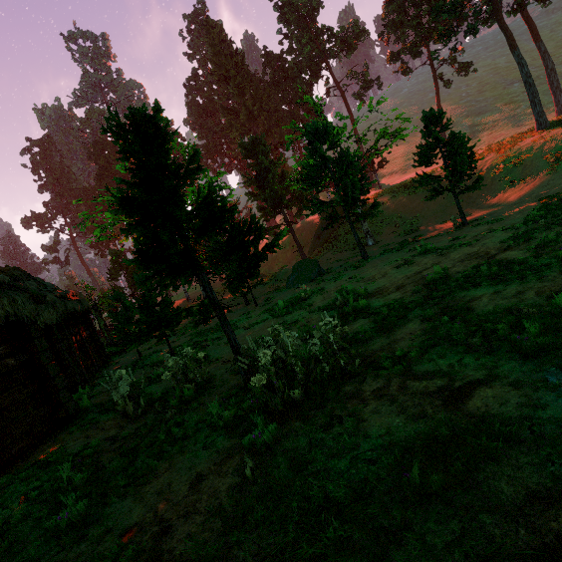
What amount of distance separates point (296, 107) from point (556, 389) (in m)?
51.1

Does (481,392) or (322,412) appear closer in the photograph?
(481,392)

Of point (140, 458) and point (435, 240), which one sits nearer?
point (140, 458)

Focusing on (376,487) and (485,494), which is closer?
(485,494)

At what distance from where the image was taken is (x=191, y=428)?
587cm

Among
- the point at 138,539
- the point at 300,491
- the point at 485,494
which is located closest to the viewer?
the point at 485,494

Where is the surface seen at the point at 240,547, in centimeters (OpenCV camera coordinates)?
(-37, 239, 283)

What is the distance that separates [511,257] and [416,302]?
2.82 metres

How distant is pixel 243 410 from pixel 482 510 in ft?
13.6

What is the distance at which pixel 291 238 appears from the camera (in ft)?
133

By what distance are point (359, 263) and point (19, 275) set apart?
17034 mm

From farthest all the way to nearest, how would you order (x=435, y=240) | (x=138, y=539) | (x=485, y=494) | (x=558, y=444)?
1. (x=435, y=240)
2. (x=138, y=539)
3. (x=558, y=444)
4. (x=485, y=494)

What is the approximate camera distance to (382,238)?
85.9ft

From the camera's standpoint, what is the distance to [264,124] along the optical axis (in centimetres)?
4757

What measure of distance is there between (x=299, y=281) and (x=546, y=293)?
15.5m

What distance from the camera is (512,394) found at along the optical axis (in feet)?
11.3

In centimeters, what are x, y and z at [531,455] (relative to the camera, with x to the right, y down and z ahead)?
(201, 141, 264)

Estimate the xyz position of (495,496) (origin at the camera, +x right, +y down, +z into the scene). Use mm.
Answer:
(1588, 1603, 2423)

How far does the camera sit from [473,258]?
9659 millimetres

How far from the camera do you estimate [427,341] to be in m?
5.43

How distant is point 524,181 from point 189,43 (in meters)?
63.9

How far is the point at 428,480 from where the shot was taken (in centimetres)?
274

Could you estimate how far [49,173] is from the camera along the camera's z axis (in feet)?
189
